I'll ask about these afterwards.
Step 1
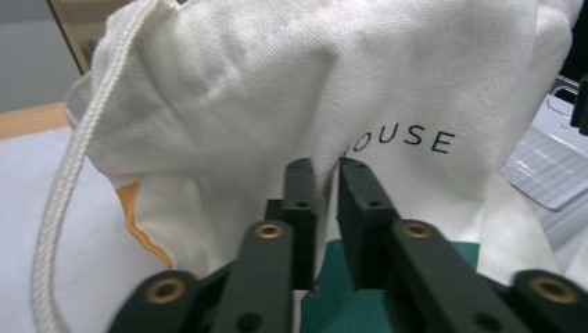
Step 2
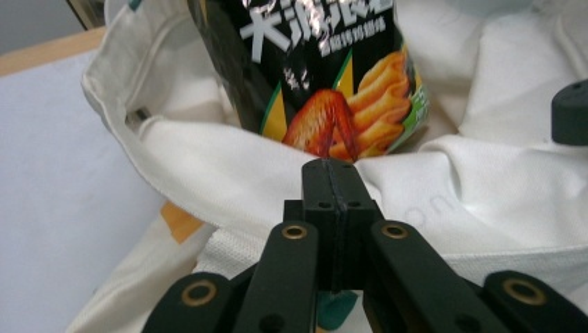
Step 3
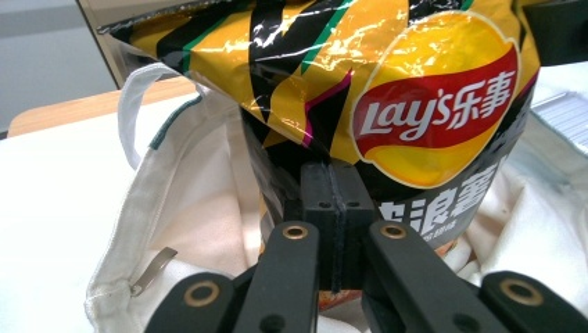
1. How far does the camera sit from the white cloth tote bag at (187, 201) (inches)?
Approximately 9 inches
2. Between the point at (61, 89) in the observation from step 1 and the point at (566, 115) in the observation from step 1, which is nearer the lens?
The point at (566, 115) in the observation from step 1
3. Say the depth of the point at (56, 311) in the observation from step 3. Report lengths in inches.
Approximately 8 inches
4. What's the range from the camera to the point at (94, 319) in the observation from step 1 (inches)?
Approximately 9 inches
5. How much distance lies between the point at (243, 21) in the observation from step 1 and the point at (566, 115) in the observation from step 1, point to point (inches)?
Approximately 23 inches
